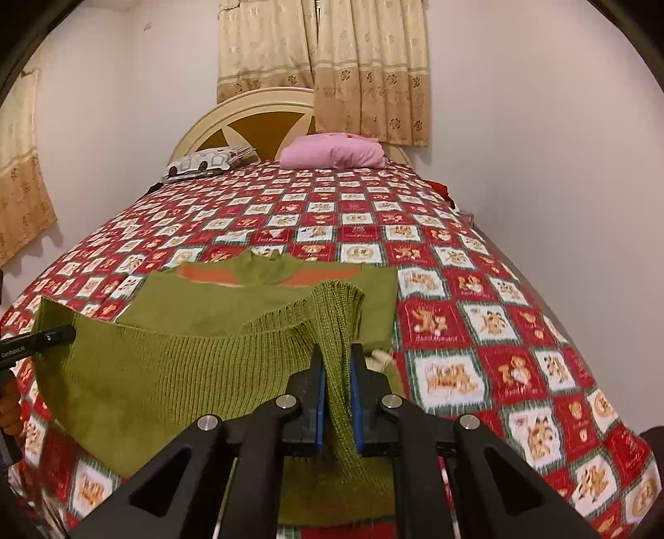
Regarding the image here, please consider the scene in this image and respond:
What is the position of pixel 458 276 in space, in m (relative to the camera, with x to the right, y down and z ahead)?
(0.214, -0.016, 0.409)

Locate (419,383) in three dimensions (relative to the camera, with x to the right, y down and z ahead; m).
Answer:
(0.088, 0.101, 0.242)

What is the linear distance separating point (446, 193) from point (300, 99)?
1154 mm

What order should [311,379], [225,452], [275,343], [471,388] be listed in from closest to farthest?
[225,452]
[311,379]
[275,343]
[471,388]

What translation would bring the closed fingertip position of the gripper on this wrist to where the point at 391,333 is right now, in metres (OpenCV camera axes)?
(0.065, 0.019, 0.164)

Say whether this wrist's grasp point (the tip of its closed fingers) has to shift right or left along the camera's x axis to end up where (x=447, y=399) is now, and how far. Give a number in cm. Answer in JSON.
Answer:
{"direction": "right", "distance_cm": 11.2}

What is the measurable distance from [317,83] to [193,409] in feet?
5.91

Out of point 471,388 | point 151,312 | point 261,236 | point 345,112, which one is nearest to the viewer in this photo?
point 471,388

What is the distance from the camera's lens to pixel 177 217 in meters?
0.72

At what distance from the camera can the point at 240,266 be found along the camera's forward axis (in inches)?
16.99

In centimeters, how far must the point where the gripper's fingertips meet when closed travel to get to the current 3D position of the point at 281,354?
3.4

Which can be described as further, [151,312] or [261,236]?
[261,236]

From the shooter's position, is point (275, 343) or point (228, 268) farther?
point (228, 268)

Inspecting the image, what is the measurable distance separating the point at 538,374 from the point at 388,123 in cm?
166.4

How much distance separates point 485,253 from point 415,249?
19.4 cm

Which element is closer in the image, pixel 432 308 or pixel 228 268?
pixel 432 308

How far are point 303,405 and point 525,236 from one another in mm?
1684

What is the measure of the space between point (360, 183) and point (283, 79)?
1.18 meters

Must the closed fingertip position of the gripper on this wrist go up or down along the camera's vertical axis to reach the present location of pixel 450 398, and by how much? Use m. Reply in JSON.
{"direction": "down", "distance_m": 0.078}

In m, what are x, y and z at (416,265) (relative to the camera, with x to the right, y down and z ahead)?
(0.140, -0.035, 0.427)

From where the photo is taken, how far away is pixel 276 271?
41.8 cm

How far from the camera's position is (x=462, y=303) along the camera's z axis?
352 mm

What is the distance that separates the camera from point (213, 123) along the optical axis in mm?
1412

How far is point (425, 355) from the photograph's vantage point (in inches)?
10.83

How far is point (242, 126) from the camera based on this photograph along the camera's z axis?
1.45m

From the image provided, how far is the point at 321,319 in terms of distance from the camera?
0.12 m

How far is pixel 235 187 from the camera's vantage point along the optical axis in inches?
38.71
